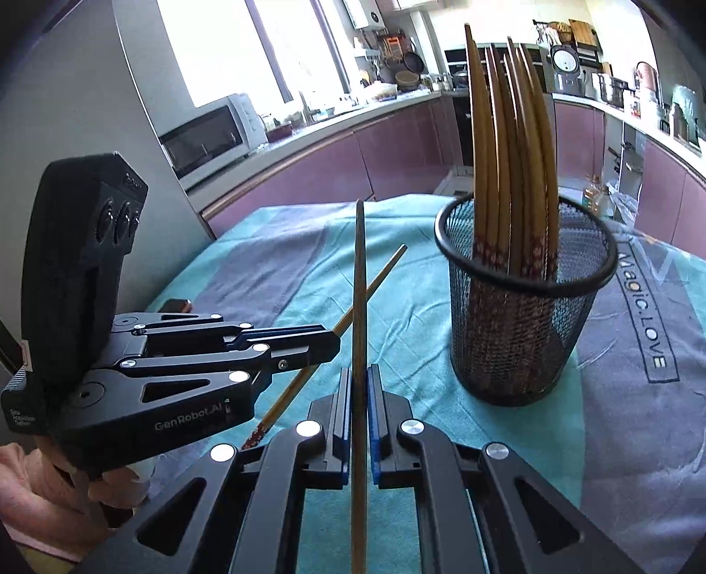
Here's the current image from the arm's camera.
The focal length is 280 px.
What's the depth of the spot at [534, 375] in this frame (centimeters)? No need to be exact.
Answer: About 12 cm from the camera.
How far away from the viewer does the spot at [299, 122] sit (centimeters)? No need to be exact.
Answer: 136 cm from the camera.
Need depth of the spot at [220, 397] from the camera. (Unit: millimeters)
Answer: Depth: 83 mm.
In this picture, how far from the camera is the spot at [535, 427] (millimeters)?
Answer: I'd estimate 119 mm.
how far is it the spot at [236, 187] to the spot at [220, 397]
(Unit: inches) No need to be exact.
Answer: It comes to 28 in.
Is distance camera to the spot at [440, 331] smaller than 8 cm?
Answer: no
